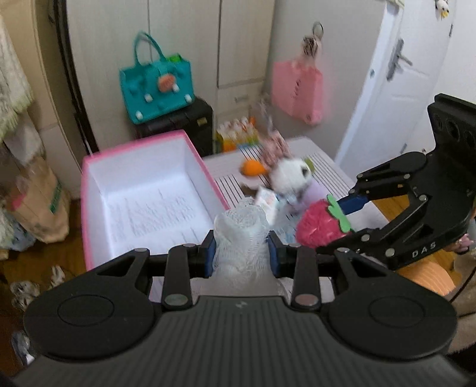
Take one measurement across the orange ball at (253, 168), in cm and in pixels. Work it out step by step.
Real size ~ 5.7 cm
Endpoints: (239, 168), (265, 168)
Apparent size = 265 - 239 = 26 px
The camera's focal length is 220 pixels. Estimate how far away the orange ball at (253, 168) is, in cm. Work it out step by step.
Depth = focal length * real size / apparent size = 220 * 5.7 / 26 = 48.2 cm
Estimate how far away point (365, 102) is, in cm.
83.9
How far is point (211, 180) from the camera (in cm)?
33.5
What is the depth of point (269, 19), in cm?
99.6
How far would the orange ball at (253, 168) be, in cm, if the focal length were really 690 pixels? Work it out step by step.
Depth = focal length * real size / apparent size = 690 * 5.7 / 26 = 151.3 cm
